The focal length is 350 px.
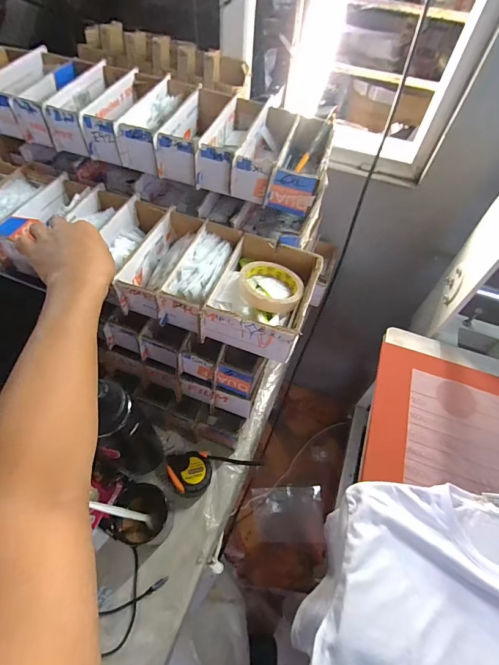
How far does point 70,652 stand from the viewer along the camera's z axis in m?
0.183

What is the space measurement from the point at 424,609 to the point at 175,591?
1.133 feet

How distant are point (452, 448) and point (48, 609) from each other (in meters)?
0.569

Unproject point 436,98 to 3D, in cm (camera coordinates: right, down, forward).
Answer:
(36.2, -45.4, 68.3)

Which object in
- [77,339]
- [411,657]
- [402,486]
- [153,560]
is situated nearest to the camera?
[77,339]

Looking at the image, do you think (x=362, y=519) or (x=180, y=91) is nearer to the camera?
(x=362, y=519)

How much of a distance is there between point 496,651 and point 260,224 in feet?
2.182

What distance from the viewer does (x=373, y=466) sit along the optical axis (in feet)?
1.814

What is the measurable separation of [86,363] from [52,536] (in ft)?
0.508

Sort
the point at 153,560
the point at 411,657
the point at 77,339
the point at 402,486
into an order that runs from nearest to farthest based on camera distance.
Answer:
the point at 77,339 < the point at 411,657 < the point at 402,486 < the point at 153,560

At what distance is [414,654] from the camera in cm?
41.3

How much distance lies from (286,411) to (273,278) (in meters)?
1.126

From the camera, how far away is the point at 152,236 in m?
0.536

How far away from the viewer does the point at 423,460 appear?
54.8 cm

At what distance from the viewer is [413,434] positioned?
569 millimetres

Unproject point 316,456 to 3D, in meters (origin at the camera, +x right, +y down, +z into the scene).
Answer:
(0.275, 0.509, 1.450)

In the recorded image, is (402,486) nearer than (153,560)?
Yes

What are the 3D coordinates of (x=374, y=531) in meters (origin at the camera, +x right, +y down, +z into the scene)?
(0.170, 0.271, 0.481)

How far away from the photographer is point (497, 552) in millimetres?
473

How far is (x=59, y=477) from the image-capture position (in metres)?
0.265

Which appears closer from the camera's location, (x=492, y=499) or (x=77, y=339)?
(x=77, y=339)

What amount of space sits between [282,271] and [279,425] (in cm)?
117.0

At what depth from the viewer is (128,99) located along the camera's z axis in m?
0.616
